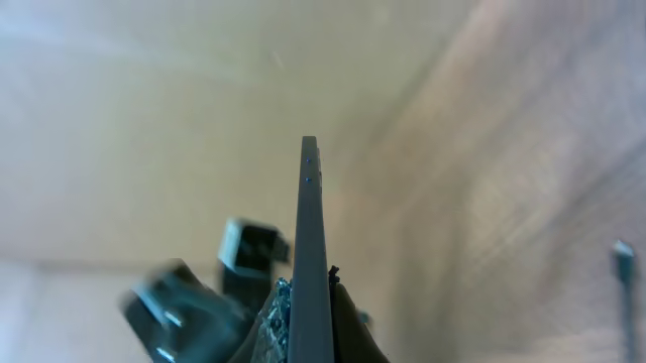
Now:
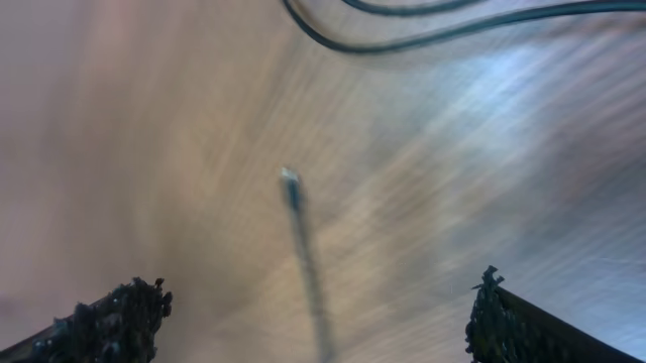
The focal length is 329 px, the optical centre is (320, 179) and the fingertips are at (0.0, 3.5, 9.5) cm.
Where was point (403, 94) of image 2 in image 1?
out of view
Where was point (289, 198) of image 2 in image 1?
[617, 270]
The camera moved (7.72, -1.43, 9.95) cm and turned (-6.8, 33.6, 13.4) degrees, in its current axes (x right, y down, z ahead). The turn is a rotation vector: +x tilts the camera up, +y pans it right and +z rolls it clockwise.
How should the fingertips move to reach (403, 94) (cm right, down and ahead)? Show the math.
Match in image 1: out of view, so can't triangulate
Depth ≈ 19.3 cm
Right of the camera = (x − centre x) × depth / focal length = (403 − 320) × 19.3 / 329 = 4.9 cm
Down from the camera = (y − centre y) × depth / focal length = (94 − 179) × 19.3 / 329 = -5.0 cm
From the fingertips = (right, down, depth) − fingertips = (4.9, -5.0, 19.3) − (0.0, 3.5, 9.5) = (4.9, -8.5, 9.8) cm
Between the fingers? no
